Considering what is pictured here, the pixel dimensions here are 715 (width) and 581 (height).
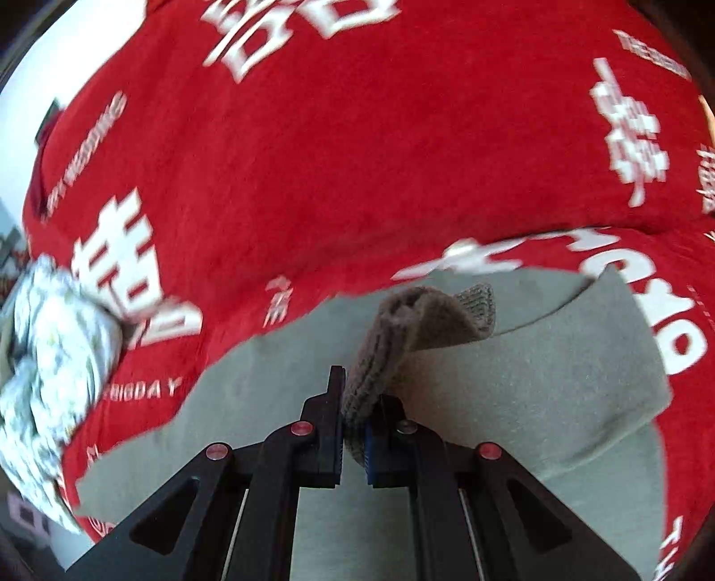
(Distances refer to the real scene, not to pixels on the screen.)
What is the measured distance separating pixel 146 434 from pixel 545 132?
0.62m

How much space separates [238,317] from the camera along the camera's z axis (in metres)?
0.40

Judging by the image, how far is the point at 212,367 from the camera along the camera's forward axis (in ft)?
1.01

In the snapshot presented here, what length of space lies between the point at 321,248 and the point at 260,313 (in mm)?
138

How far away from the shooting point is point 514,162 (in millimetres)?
219

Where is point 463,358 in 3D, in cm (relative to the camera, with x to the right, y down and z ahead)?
(9.6, 4.6, 21.8)

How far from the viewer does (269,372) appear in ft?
0.91

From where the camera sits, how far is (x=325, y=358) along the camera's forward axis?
0.27 meters

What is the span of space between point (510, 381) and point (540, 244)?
0.710 feet

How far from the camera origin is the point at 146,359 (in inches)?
15.45

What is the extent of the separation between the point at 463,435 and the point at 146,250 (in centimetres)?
49.8

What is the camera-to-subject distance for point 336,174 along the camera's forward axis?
0.25 meters

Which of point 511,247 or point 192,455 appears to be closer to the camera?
point 192,455

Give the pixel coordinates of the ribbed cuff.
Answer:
[402, 331]

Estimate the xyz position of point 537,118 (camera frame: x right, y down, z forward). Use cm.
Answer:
(19.7, -19.7, 18.9)

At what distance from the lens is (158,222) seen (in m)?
0.34

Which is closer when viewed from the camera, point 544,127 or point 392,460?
point 392,460

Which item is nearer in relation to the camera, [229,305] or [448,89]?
[448,89]
